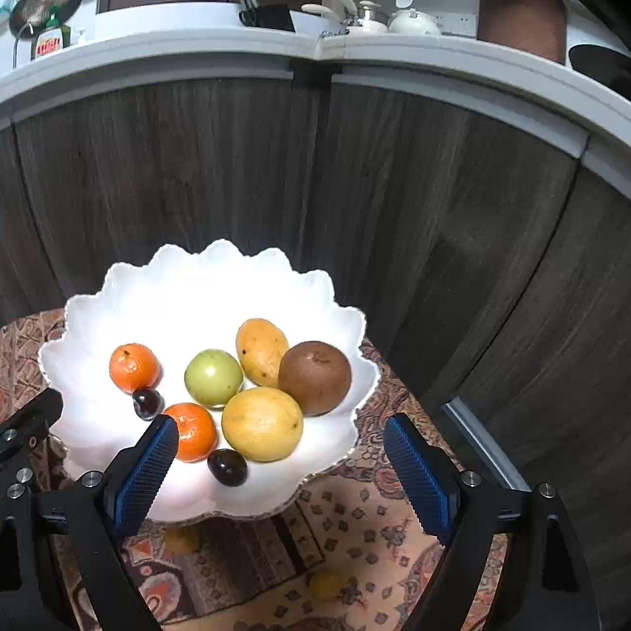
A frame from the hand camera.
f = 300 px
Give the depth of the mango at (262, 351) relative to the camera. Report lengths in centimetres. ~25.7 centimetres
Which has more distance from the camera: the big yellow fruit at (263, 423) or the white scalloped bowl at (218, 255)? the white scalloped bowl
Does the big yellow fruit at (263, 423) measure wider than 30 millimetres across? yes
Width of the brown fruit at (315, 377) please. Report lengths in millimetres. ~54 millimetres
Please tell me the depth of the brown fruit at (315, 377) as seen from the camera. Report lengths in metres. ~0.201 metres
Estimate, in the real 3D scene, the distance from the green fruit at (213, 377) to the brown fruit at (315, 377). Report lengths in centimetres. ~7.9 centimetres
